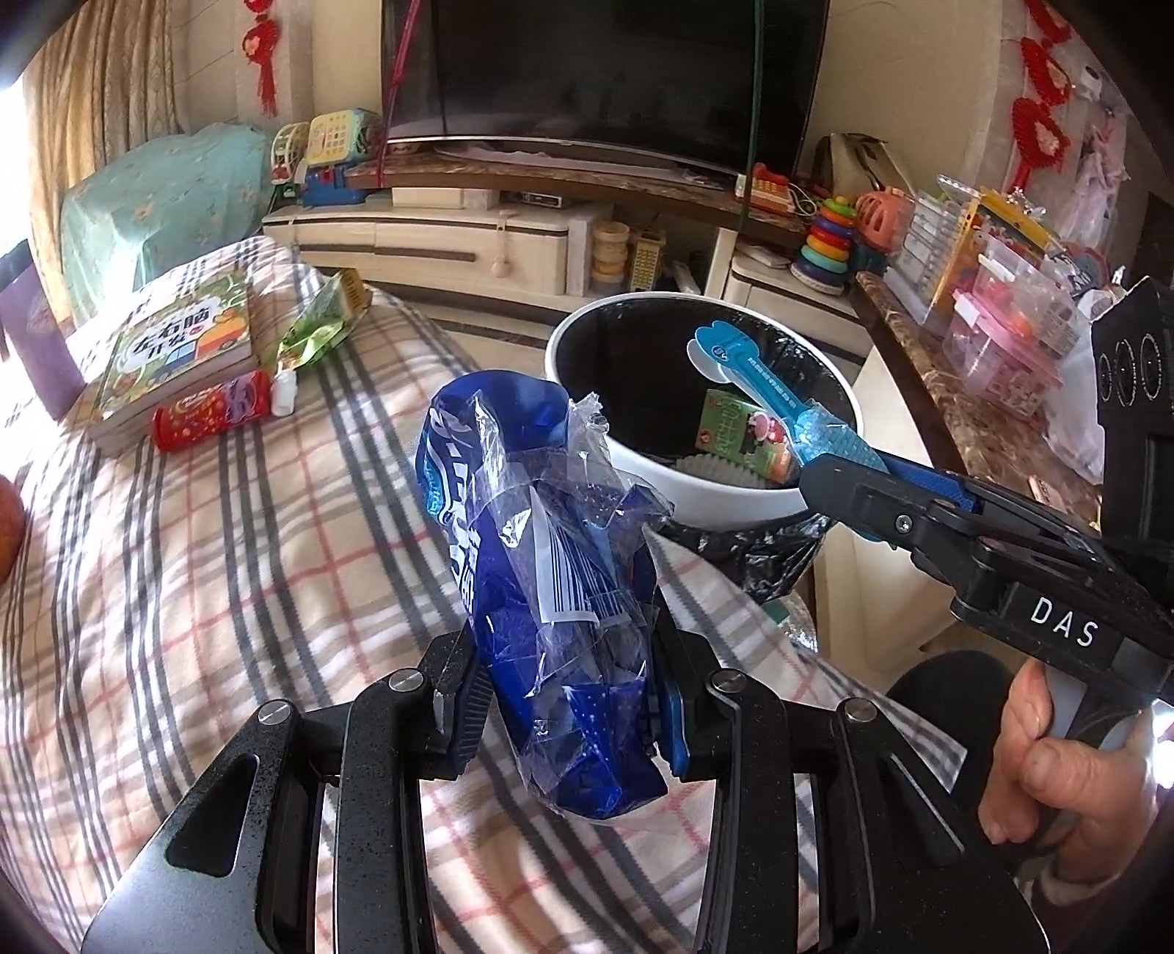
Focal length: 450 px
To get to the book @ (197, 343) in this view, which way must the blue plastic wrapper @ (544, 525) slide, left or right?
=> left
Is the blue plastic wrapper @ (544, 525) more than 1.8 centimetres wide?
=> Yes.
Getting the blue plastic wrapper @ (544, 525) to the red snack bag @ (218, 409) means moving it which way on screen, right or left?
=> left
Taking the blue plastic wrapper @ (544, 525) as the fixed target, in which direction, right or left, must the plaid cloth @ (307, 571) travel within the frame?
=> right
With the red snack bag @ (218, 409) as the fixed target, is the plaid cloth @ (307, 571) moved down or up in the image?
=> up
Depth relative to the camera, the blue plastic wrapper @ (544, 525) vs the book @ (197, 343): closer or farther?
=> closer
